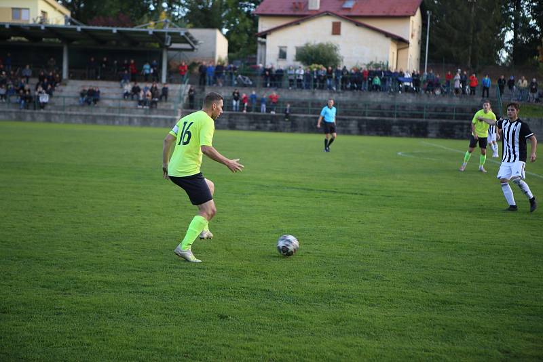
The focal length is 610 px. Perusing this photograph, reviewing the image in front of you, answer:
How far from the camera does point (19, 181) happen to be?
11914 mm

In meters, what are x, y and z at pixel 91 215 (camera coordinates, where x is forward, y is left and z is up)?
(8.87, 2.63, -0.50)

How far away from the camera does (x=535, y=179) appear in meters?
15.1

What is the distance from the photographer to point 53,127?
1197 inches

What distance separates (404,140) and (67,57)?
2738 centimetres

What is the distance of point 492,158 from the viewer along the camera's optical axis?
70.0ft

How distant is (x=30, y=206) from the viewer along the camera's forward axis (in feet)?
30.7

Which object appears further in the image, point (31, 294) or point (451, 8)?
point (451, 8)

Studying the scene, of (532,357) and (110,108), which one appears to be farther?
(110,108)

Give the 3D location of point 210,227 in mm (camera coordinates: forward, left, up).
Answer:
(8352, 848, -641)

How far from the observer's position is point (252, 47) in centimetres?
7038

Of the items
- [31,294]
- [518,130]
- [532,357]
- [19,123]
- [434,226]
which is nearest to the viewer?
[532,357]

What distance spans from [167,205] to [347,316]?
18.8ft

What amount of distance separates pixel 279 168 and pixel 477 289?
34.3ft

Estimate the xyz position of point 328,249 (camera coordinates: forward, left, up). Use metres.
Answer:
(7.12, -0.67, -0.81)

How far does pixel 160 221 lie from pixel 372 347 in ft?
16.5

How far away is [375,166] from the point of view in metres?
17.1

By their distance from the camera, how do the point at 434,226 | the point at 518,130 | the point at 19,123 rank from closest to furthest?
the point at 434,226 → the point at 518,130 → the point at 19,123

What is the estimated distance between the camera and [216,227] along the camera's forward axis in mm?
8383

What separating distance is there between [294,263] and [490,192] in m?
7.51

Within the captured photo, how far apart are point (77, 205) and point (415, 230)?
523cm

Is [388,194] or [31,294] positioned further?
[388,194]

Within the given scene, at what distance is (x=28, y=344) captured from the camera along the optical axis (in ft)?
13.6
